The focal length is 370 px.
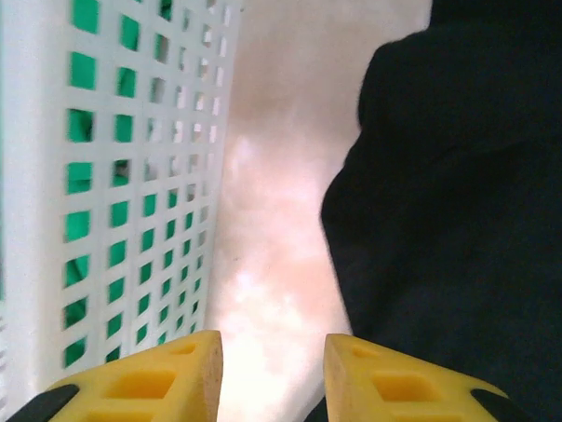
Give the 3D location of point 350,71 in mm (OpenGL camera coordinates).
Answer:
(26, 52, -138)

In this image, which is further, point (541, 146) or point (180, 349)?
point (541, 146)

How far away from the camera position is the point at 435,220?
0.422ft

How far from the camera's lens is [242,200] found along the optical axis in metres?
0.16

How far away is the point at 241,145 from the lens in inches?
6.34

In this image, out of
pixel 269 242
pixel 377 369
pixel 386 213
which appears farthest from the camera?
pixel 269 242

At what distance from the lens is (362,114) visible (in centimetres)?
13.6

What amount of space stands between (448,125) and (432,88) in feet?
0.04

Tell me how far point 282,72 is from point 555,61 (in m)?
0.09

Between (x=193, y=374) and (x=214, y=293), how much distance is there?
0.364 feet

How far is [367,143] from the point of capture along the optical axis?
13.5 cm

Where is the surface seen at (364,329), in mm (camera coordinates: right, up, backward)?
(32, -46, -141)

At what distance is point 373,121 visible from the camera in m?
0.13

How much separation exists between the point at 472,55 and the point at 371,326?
10.1cm

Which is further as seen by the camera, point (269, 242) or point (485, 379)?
point (269, 242)

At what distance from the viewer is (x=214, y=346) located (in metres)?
0.08

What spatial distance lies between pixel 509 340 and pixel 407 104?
8.7 centimetres

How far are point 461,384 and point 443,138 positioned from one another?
8.4cm

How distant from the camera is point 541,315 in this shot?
119 mm

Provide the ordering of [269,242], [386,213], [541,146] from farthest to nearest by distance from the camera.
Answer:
[269,242]
[386,213]
[541,146]

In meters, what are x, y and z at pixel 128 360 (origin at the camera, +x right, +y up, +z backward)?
(-0.031, -0.030, -0.072)

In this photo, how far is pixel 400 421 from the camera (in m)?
0.06

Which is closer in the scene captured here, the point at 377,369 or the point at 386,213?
the point at 377,369
